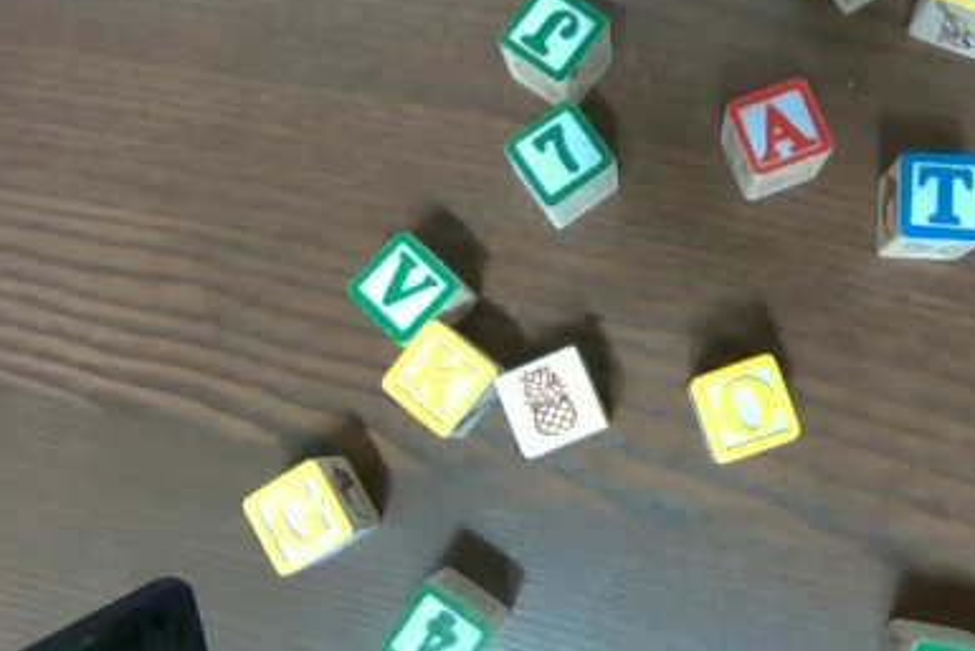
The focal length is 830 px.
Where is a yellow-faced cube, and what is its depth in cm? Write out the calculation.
Pixel: (740, 396)
Edges: (700, 424), (789, 394)
Size in the image = √((789 − 700)² + (424 − 394)²) = 94 px
Actual size ≈ 3.1 cm
Depth = focal length × actual size / size in the image = 830 × 3.1 / 94 = 27.4 cm
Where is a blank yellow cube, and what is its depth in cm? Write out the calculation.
Pixel: (312, 512)
Edges: (262, 539), (361, 484)
Size in the image = √((361 − 262)² + (539 − 484)²) = 113 px
Actual size ≈ 3.8 cm
Depth = focal length × actual size / size in the image = 830 × 3.8 / 113 = 27.9 cm
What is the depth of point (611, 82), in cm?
32.4
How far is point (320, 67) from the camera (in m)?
0.334
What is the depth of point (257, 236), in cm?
32.7
